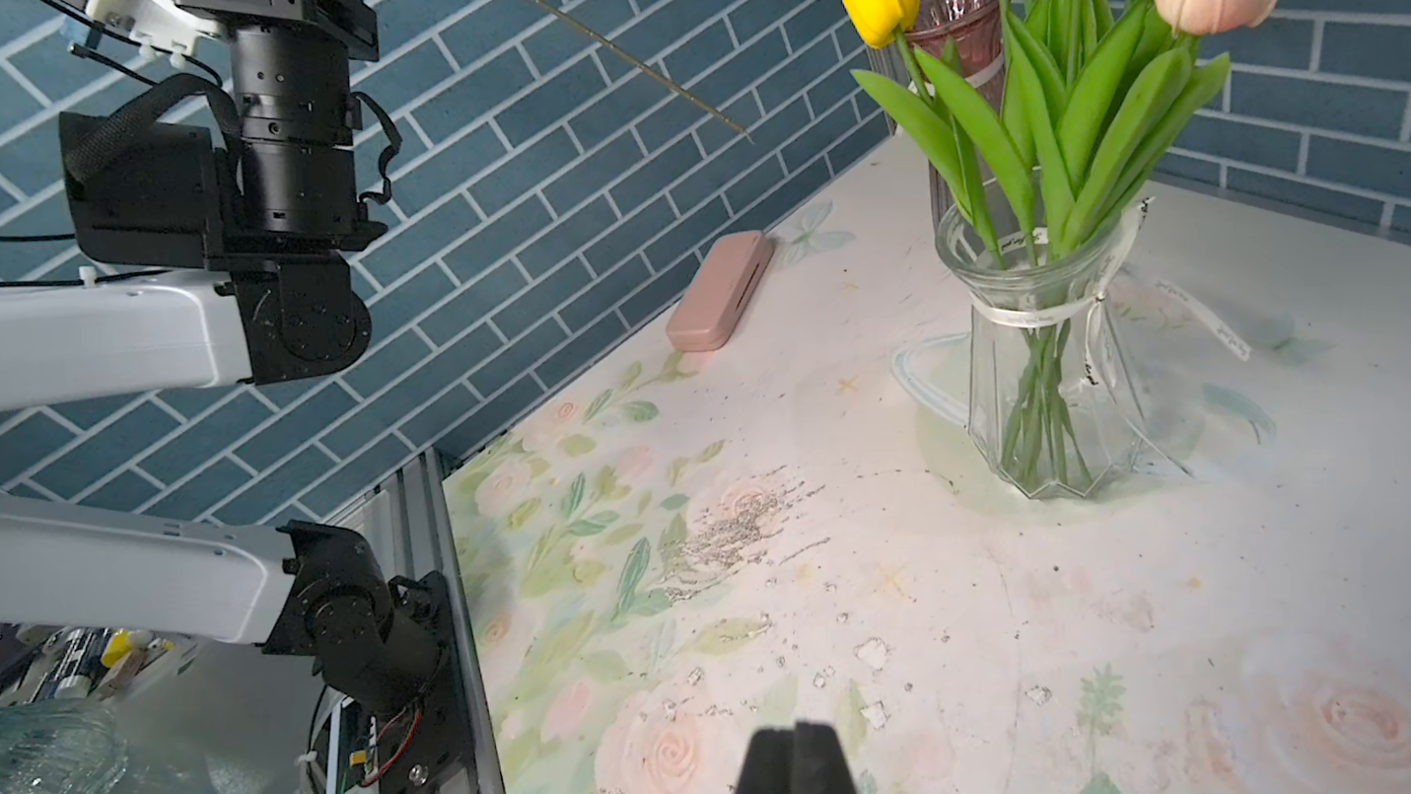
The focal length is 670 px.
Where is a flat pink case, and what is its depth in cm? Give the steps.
Pixel: (721, 290)
Edge pixels: (686, 352), (755, 231)
Span in pixels = √((755 − 686)² + (352 − 231)²) = 139 px
True span ≈ 15.9 cm
Depth = focal length × true span / span in pixels = 670 × 15.9 / 139 = 76.6 cm
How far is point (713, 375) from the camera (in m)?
0.676
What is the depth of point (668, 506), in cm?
57.9
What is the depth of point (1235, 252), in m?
0.526
